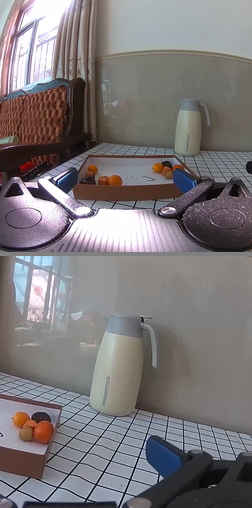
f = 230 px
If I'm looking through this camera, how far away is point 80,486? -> Approximately 33.3 cm.
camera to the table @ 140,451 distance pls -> The table @ 140,451 sits about 48.0 cm away.
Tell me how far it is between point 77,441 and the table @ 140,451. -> Somewhere around 13.1 cm.
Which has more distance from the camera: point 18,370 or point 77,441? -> That's point 18,370.
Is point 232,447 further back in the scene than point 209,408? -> no
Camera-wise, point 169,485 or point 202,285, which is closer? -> Point 169,485, by the look of it.
